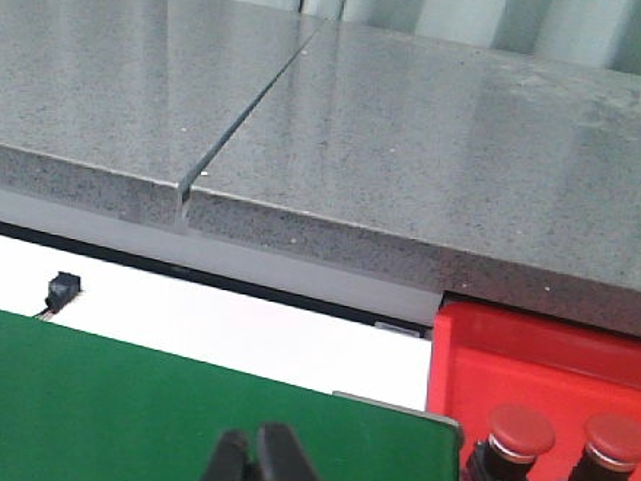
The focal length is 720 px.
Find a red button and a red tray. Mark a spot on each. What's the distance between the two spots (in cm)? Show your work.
Red button: pixel (523, 432), depth ≈ 40.7 cm
Red tray: pixel (494, 356), depth ≈ 58.9 cm
Difference across the image ≈ 5.2 cm
Depth difference = 58.9 - 40.7 = 18.2 cm
Distance = √(difference across the image² + depth difference²) = √(5.2² + 18.2²) = 18.9 cm
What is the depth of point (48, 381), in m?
0.414
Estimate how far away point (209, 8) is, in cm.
105.2
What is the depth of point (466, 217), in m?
0.589
